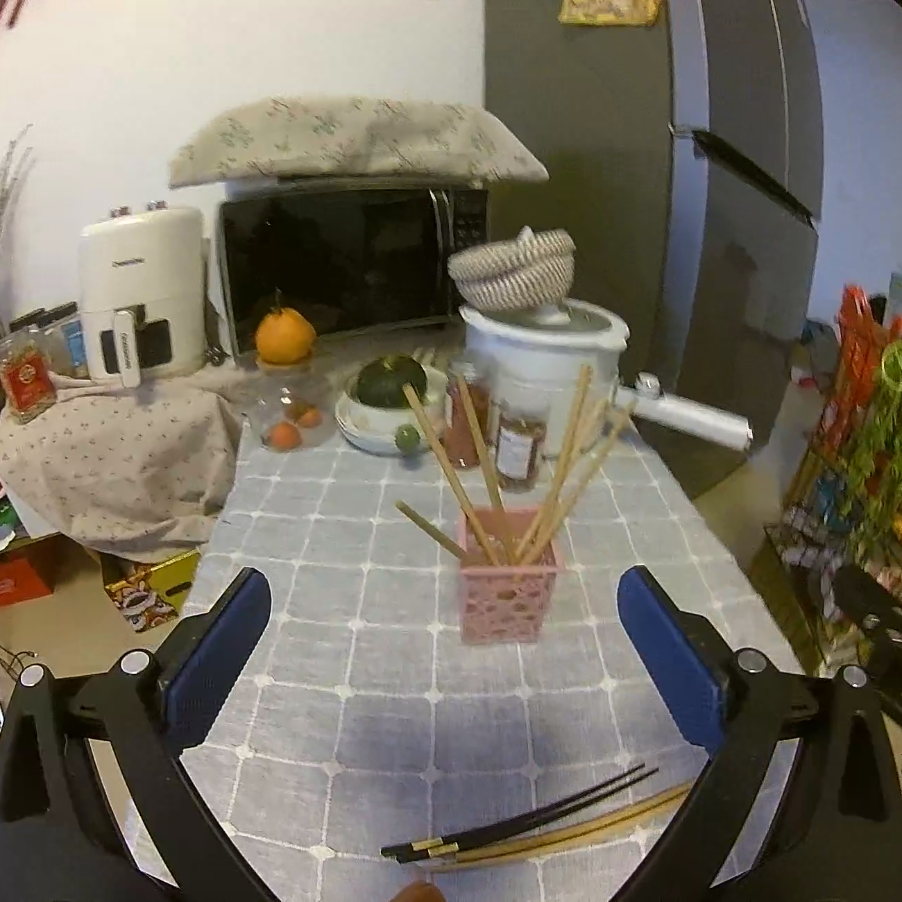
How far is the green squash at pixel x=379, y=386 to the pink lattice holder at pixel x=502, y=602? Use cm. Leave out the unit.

35.4

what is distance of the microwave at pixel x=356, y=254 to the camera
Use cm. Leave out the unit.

60.2

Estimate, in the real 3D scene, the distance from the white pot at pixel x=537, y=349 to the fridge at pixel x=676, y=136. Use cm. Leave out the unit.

45.8

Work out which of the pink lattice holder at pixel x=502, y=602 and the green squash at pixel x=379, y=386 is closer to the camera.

pink lattice holder

